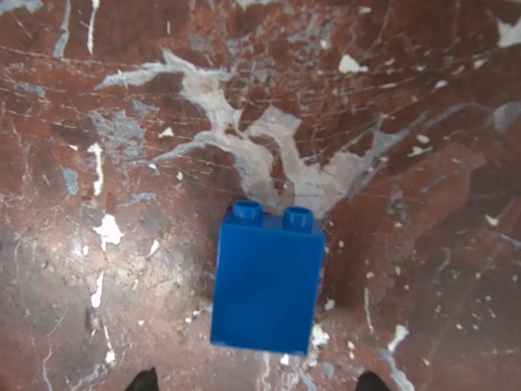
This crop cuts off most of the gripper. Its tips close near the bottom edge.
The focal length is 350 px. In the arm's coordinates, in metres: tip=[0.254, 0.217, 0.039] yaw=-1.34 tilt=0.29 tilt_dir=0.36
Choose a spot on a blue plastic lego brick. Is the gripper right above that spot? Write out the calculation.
Blue plastic lego brick: pixel (265, 285)
Where the gripper would land: (258, 349)
Gap right in the image ~ 0.002 m
Gap up in the image ~ 0.021 m
Image right, in the arm's axes = (cos(yaw), sin(yaw)) = (cos(-1.34), sin(-1.34)) = (0.229, -0.973)
Image up, in the arm's axes = (-sin(yaw), cos(yaw)) = (0.973, 0.229)
Move = gap right * image right + gap up * image up = 0.002 * (0.229, -0.973) + 0.021 * (0.973, 0.229) = (0.021, 0.003) m
Target = tip + move = (0.254, 0.217) + (0.021, 0.003) = (0.275, 0.220) m
Length of the move = sqrt(0.021**2 + 0.003**2) = 0.021 m
Lined up (within 0.02 m)? 0.021 >= 0.02, so no
